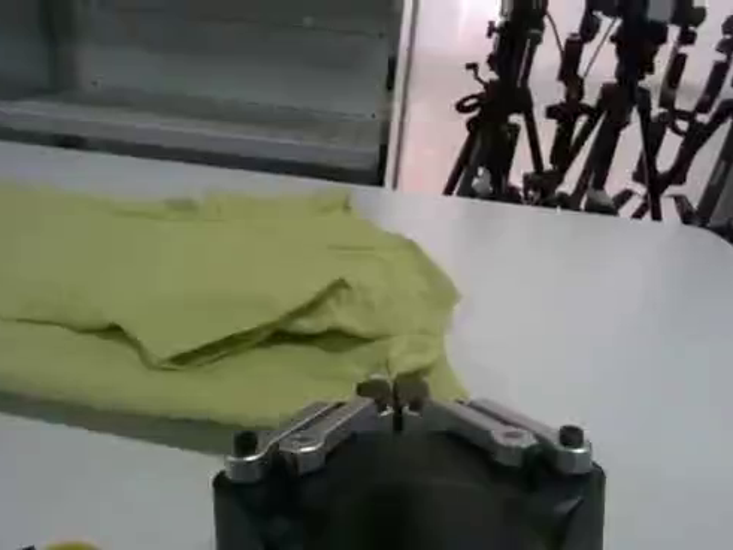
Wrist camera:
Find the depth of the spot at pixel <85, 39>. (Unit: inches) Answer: The spot at pixel <85, 39> sits about 53.3 in away.
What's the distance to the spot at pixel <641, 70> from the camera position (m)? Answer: Around 1.049 m.
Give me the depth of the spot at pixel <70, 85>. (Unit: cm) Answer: I'd estimate 138.6 cm.
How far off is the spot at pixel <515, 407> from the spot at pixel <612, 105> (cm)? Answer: ~104.1 cm
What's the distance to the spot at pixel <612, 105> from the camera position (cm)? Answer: I'd say 107.7 cm.
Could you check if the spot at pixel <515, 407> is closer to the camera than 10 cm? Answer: No.
